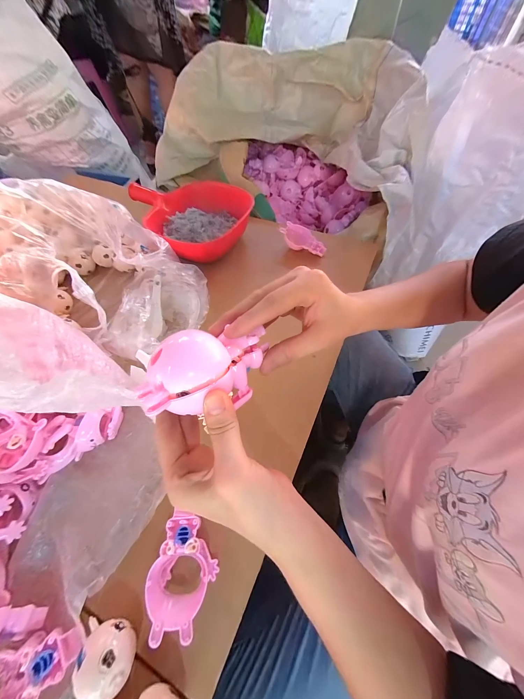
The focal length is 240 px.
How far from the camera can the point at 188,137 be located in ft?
2.11

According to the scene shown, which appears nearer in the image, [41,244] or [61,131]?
[41,244]

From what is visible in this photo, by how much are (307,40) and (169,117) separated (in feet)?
2.94

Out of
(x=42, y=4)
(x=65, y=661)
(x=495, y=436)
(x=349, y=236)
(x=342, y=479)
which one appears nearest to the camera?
(x=495, y=436)

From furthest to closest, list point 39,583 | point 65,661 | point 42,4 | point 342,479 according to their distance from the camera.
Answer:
point 42,4, point 342,479, point 39,583, point 65,661

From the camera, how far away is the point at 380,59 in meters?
0.60

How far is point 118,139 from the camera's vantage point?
893 millimetres

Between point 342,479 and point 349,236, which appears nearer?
point 342,479

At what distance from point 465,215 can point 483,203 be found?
0.05 metres

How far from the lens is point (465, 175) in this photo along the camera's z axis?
0.47 metres

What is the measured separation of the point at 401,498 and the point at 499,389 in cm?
15.2

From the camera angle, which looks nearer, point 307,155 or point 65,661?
point 65,661

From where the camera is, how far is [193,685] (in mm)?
229

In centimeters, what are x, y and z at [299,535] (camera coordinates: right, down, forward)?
(2.4, 12.1, 15.5)

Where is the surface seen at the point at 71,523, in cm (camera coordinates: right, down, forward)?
(-23.5, 21.4, 29.3)

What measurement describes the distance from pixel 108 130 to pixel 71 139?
151mm

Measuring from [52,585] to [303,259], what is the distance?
0.62 meters

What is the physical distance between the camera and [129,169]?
37.66 inches

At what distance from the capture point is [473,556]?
0.14 m

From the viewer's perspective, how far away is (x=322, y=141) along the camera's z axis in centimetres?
70.6

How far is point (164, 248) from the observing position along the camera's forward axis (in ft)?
1.39

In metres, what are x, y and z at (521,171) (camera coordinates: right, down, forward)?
(0.436, -0.299, 0.399)

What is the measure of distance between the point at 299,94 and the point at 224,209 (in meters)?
0.39
